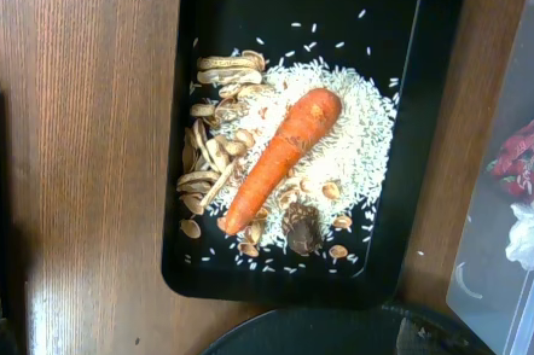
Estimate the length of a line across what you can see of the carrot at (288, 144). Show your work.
Actual span: about 12.4 cm
Opposite edges: (226, 216), (333, 93)
Span in pixels = sqrt((333 - 226)^2 + (216 - 93)^2) = 163 px
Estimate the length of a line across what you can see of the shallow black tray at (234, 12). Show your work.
Actual span: about 20.4 cm
Opposite edges: (172, 128), (429, 147)
Span in pixels = sqrt((429 - 172)^2 + (147 - 128)^2) = 258 px
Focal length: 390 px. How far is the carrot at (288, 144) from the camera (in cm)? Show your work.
Depth = focal length * actual span / span in pixels = 390 * 12.4 / 163 = 29.7 cm
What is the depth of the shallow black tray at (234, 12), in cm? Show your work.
Depth = focal length * actual span / span in pixels = 390 * 20.4 / 258 = 30.8 cm
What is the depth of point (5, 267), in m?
0.34
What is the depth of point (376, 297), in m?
0.33
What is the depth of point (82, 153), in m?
0.32
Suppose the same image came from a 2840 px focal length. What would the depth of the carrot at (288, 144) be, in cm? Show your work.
Depth = focal length * actual span / span in pixels = 2840 * 12.4 / 163 = 216.0 cm
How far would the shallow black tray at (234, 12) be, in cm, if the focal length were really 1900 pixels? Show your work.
Depth = focal length * actual span / span in pixels = 1900 * 20.4 / 258 = 150.2 cm
